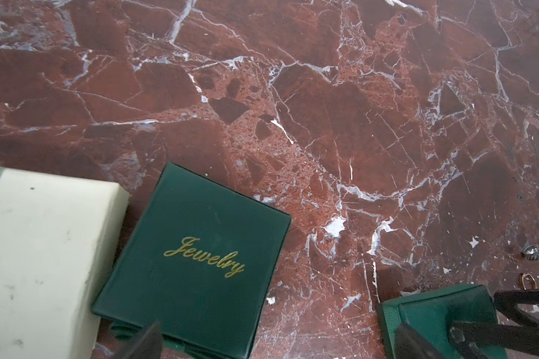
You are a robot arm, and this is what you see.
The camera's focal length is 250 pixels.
<question>How far should you strafe to line up with the cream box at (14,266)? Use a full sentence.</question>
<answer>The TCP must translate sideways to align with the cream box at (14,266), by 125 millimetres left.</answer>
<question>Forward distance along the approach axis, fingertips to the cream box at (14,266)? Use a full sentence.</question>
<answer>Projected onto the approach axis, the distance from the fingertips to the cream box at (14,266) comes to 28 millimetres.</answer>
